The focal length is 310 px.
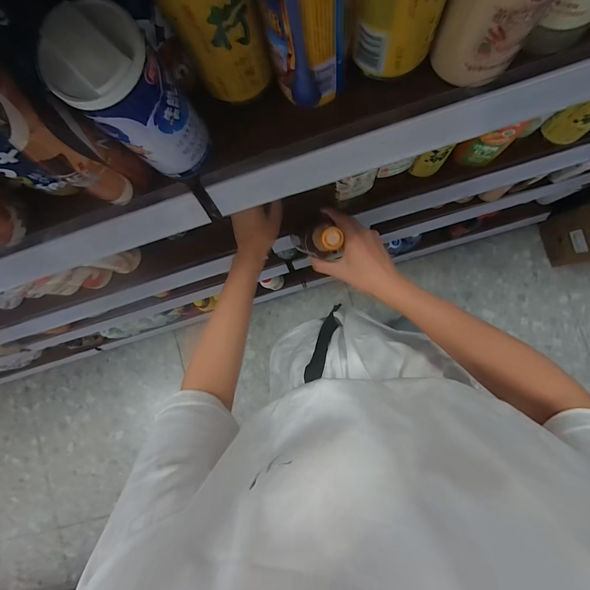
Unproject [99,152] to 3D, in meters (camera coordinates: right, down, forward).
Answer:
(-0.148, -0.108, 0.236)

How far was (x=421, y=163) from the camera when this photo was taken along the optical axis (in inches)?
19.77

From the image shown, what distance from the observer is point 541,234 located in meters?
1.25

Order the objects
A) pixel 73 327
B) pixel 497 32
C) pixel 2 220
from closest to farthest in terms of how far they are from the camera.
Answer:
1. pixel 497 32
2. pixel 2 220
3. pixel 73 327

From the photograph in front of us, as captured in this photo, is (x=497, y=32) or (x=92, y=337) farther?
(x=92, y=337)

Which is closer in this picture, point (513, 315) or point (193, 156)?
point (193, 156)

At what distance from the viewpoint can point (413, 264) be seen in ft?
4.50

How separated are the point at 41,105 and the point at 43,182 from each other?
0.332 ft

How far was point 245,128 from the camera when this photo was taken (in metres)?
0.32

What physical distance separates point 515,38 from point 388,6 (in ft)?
0.31

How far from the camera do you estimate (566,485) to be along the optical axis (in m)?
0.19

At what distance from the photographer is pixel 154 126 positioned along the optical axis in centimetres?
22.3

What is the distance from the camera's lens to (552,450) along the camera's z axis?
0.736ft

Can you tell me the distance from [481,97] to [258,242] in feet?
0.93

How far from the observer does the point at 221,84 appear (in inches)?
10.23

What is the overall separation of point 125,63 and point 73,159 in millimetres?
84

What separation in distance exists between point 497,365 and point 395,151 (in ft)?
0.81

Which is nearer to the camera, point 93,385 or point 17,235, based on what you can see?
point 17,235

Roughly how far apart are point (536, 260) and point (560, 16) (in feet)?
4.33

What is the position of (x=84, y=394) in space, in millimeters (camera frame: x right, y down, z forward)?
(-1109, 523, 1646)

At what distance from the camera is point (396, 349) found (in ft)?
1.43

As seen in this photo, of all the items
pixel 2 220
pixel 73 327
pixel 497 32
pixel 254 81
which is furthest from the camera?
pixel 73 327

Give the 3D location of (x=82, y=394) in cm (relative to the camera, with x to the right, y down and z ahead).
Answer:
(-111.9, 52.5, 164.6)
